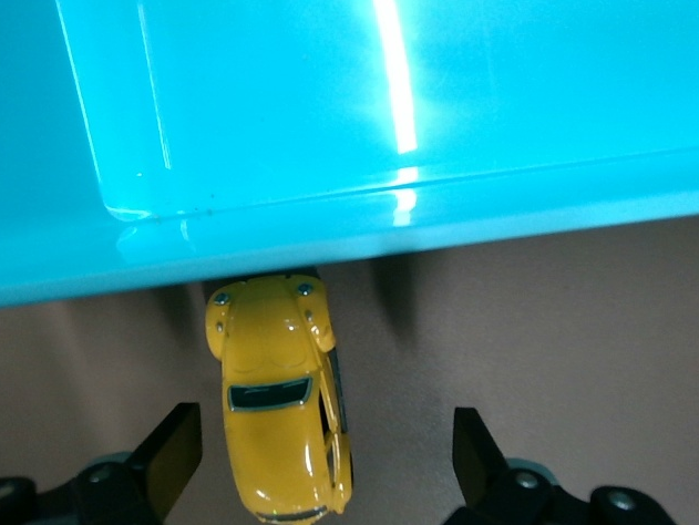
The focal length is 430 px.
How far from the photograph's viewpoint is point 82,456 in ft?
0.625

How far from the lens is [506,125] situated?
168mm

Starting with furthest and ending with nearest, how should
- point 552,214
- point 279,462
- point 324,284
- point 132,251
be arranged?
point 324,284
point 279,462
point 132,251
point 552,214

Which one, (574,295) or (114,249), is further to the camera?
(574,295)

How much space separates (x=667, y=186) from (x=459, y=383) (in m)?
0.109

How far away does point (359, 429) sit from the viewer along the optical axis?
7.46 inches

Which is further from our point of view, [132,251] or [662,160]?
[662,160]

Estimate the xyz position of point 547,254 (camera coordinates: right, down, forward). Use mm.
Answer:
(82, -3, 176)

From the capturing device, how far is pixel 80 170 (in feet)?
0.518

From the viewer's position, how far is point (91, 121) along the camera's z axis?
16.3 cm

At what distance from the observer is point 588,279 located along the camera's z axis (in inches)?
7.00

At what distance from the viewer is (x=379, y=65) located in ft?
0.536

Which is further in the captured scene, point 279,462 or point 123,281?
point 279,462

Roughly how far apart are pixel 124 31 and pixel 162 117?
33 mm

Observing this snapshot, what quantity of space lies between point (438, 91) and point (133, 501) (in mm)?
161

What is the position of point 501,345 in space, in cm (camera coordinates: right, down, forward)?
(6.5, 3.5, 18.3)

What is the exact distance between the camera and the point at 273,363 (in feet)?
0.518

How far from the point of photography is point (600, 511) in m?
0.092

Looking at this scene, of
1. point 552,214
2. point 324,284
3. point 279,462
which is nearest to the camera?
point 552,214

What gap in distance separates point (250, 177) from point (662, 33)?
167 mm

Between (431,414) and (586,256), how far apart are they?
94 mm

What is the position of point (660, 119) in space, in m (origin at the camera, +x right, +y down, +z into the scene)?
(0.123, -0.057, 0.168)

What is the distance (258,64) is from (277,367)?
0.114 m
